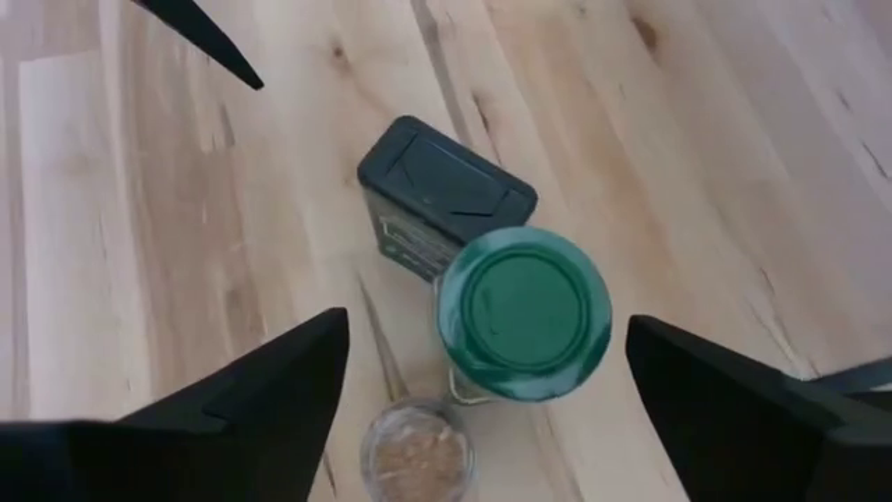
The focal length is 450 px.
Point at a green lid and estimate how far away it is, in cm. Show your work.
Location: (524, 300)
Opposite edges: (436, 314), (609, 314)
Size in the image = 609 − 436 = 173 px
Physical size ≈ 4.4 cm
Depth = focal length × physical size / size in the image = 450 × 4.4 / 173 = 11.4 cm
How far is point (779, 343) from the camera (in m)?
0.225
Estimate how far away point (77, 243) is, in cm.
22.1
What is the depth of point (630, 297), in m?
0.228
